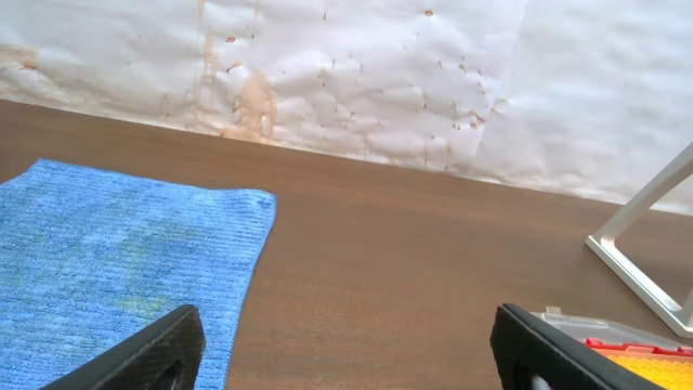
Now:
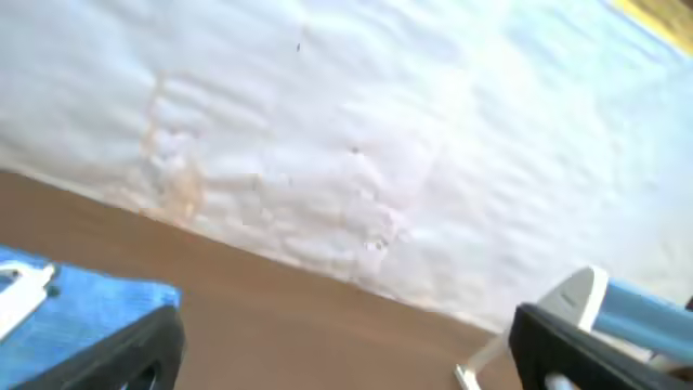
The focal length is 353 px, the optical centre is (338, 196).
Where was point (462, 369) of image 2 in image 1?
[597, 239]
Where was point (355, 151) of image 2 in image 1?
[429, 13]
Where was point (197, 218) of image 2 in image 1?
[275, 130]
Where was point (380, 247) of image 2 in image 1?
[475, 126]
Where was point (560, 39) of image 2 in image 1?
out of view
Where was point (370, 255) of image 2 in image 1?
[465, 137]
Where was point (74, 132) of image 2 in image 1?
[140, 64]
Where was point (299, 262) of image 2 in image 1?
[387, 159]
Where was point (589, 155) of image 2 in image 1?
out of view
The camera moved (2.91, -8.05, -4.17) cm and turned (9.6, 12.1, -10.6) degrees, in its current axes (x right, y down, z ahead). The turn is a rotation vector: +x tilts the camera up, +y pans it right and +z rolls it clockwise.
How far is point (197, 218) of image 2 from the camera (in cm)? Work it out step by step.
Match in image 1: (275, 130)
Lens distortion: small
With the camera's turn undone = (275, 130) rotated by (-9.6, -12.1, 10.6) degrees = (205, 170)
Disparity in y = 170 - 218 = -48 px
Pixels from centre = 170 - 196 = -26 px
Depth = (focal length * move down - pixels from centre * move ahead) / disparity = (353 * (-8.05) - (-26) * (-4.17)) / (-48) = (-2841.65 - 108.42) / (-48) = -2950.07 / (-48) = 61.5 cm
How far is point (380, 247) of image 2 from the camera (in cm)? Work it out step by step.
Match in image 1: (475, 126)
Lens distortion: small
With the camera's turn undone = (475, 126) rotated by (-9.6, -12.1, 10.6) degrees = (398, 206)
Disparity in y = 206 - 247 = -41 px
Pixels from centre = 206 - 196 = 10 px
Depth = (focal length * move down - pixels from centre * move ahead) / disparity = (353 * (-8.05) - 10 * (-4.17)) / (-41) = (-2841.65 - (-41.7)) / (-41) = -2799.95 / (-41) = 68.3 cm
